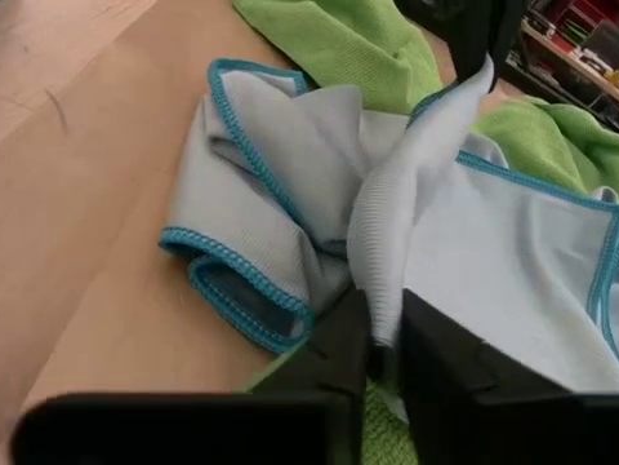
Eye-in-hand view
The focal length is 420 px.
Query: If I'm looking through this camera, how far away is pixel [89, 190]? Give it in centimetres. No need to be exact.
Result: roughly 15cm
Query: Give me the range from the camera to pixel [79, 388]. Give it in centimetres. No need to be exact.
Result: roughly 11cm
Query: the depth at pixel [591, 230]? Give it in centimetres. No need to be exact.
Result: roughly 23cm
